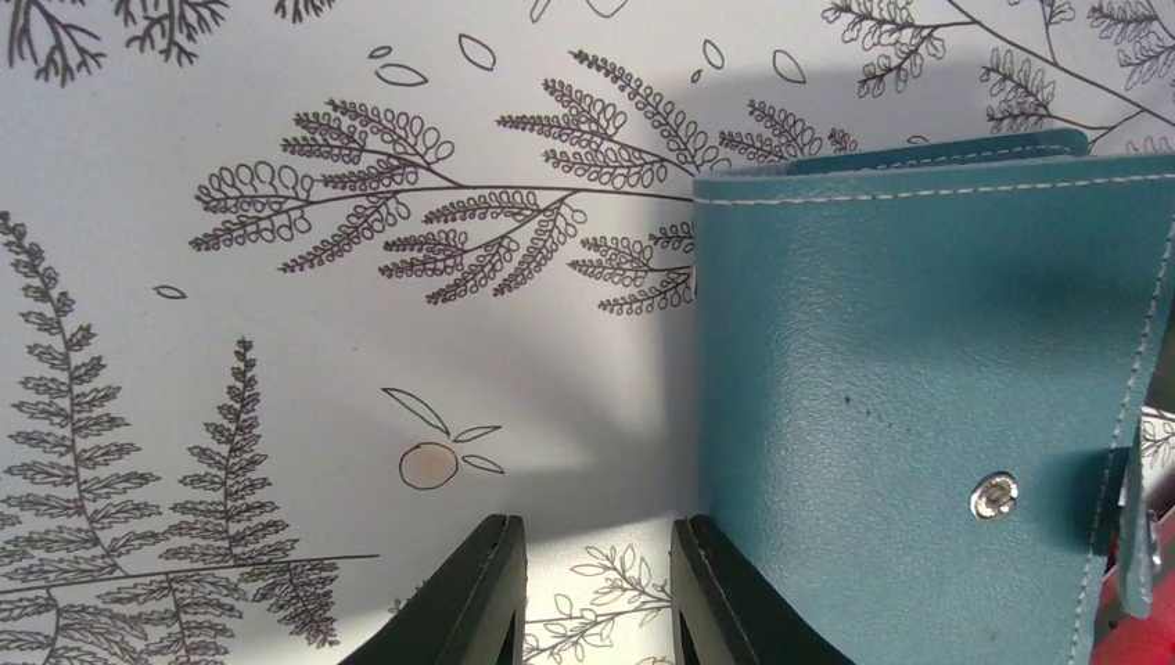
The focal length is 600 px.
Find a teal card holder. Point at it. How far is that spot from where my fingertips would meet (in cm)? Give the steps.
Where the fingertips would meet: pixel (601, 547), depth ~ 9.5 cm
Teal card holder: pixel (931, 277), depth ~ 8.1 cm
Ahead = object depth - fingertip depth = 8.1 - 9.5 = -1.4 cm
Right of the fingertips ~ 4.5 cm
Down from the fingertips ~ -4.2 cm
Total distance = sqrt(ahead**2 + right**2 + down**2) = sqrt((-1.4)**2 + 4.5**2 + (-4.2)**2) = 6.3 cm
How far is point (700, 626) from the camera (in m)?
0.075
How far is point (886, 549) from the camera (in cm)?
9.6
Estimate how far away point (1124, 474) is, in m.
0.100
